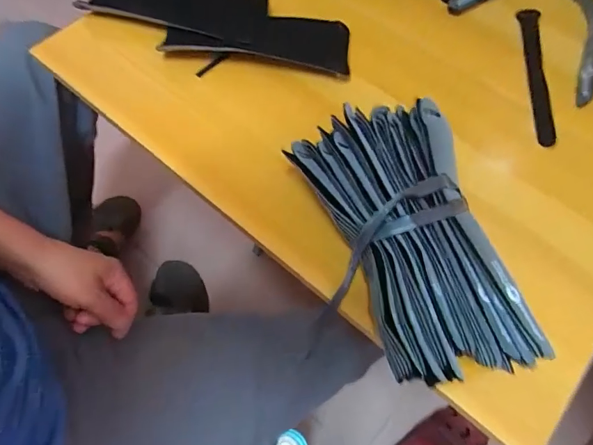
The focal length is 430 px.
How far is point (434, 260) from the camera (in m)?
0.29
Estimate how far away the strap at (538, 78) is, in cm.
46.7
